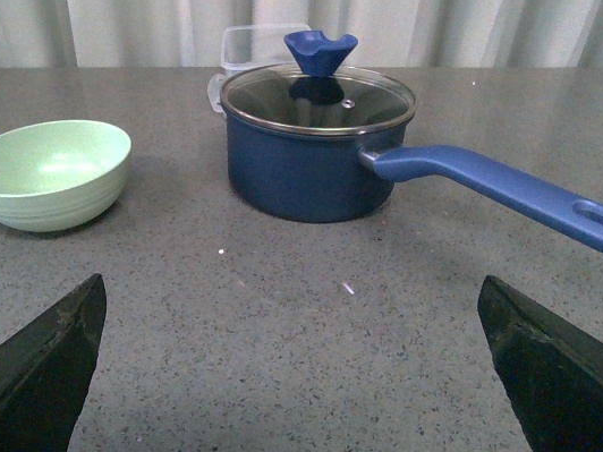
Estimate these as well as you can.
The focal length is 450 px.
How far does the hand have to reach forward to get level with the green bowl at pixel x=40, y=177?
That'd be 0.298 meters.
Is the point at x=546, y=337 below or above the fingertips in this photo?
In the photo, the point at x=546, y=337 is below the fingertips.
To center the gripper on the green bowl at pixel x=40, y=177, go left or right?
The answer is left.
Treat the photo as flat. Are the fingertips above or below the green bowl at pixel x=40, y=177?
In the photo, the fingertips are below the green bowl at pixel x=40, y=177.
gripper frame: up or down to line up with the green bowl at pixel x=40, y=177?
You'd move down.
